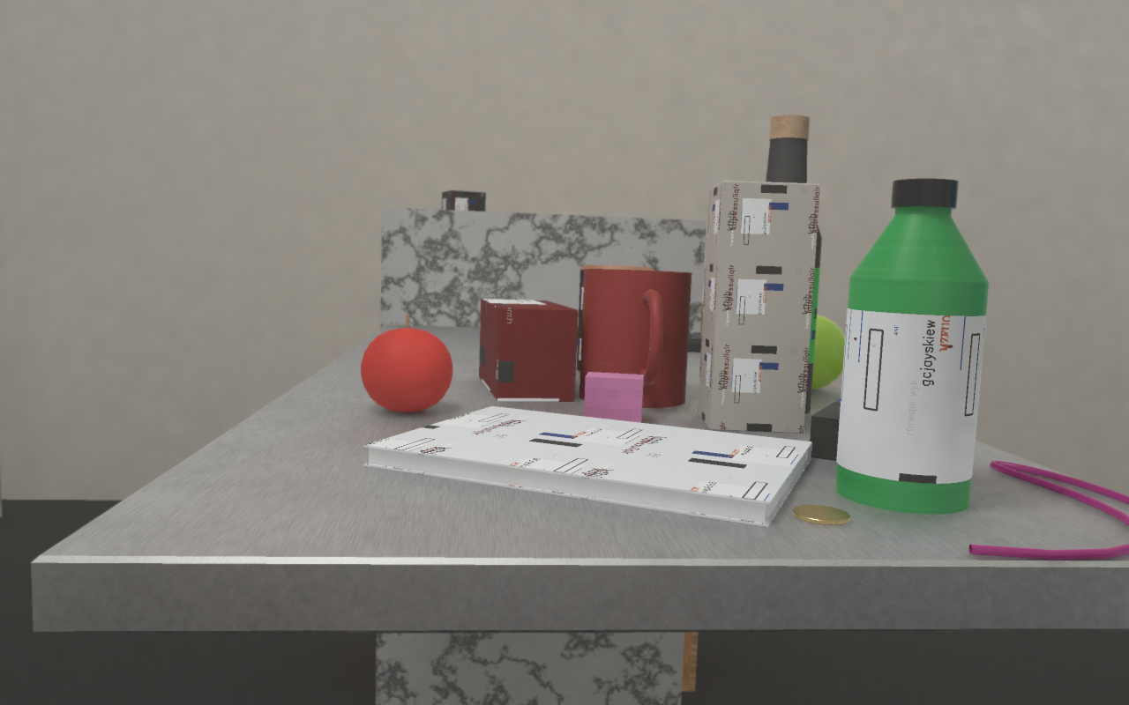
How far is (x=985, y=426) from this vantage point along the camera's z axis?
11.280 ft

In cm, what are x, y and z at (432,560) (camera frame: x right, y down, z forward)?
(-5.0, 7.9, 32.6)

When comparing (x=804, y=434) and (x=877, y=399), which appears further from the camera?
(x=804, y=434)

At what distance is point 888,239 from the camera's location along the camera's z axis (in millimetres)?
419

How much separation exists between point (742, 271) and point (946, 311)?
0.650 feet

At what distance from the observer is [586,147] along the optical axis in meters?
3.15

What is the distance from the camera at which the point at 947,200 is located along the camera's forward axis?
1.349ft

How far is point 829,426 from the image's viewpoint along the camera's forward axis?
0.52 meters

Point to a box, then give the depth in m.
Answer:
(528, 350), 0.683 m

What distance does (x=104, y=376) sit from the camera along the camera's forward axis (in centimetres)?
306.8

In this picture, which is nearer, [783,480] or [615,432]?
[783,480]

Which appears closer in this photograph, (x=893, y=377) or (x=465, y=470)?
(x=893, y=377)

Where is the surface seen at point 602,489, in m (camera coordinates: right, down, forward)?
(0.018, 0.066, 0.411)

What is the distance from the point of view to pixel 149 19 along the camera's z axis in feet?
9.69

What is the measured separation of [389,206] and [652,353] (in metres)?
2.62

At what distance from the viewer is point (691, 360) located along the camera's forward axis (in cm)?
102.1

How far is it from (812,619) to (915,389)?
12.8cm

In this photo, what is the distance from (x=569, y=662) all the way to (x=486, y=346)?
2.927 feet
